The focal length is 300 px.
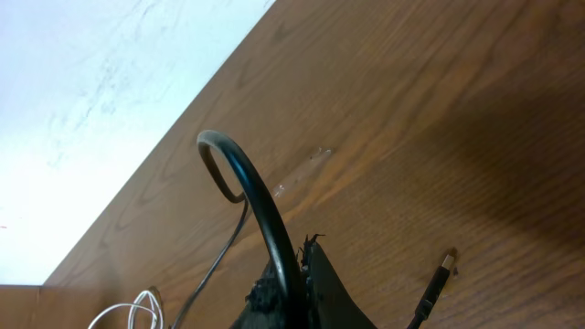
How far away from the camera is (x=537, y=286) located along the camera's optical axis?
0.162 meters

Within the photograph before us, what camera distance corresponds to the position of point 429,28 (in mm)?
260

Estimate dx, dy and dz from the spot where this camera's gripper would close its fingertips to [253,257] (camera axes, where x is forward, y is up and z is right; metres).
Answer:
(0.229, -0.068, -0.039)

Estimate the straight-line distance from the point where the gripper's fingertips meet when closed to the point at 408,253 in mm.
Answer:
151

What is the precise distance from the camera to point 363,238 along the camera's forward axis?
24.2 cm

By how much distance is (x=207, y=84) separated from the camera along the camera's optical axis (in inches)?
21.59

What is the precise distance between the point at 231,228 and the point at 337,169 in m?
0.162

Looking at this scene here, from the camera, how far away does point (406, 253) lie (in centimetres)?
21.5

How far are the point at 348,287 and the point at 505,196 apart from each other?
13.0 cm

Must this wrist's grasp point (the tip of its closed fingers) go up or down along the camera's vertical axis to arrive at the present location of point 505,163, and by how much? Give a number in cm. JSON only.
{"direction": "up", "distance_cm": 3.5}

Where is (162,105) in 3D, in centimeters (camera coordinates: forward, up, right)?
(56.1, 10.9, -24.2)

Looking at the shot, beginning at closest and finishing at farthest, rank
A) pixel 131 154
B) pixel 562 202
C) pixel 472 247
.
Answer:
pixel 562 202, pixel 472 247, pixel 131 154

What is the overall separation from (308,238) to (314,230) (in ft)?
0.033

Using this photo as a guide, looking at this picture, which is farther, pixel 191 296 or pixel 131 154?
pixel 131 154

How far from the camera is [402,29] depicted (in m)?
0.280

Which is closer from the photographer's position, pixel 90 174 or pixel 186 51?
pixel 186 51

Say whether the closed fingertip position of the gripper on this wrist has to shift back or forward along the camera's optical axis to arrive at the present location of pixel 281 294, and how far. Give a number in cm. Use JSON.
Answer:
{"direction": "back", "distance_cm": 3.0}

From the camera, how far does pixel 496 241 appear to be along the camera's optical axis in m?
0.181

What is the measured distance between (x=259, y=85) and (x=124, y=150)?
371 mm

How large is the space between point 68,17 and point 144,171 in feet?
1.016

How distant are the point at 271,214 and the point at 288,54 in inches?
14.08

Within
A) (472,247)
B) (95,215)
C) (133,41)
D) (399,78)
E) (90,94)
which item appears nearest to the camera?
(472,247)

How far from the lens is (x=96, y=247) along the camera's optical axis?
0.698 m

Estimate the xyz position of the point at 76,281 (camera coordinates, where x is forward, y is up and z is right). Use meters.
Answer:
(0.726, -0.292, -0.528)

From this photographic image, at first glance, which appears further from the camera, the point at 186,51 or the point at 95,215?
the point at 95,215

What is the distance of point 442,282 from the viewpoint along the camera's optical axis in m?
0.192

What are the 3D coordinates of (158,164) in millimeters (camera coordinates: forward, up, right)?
(592, -2, -263)
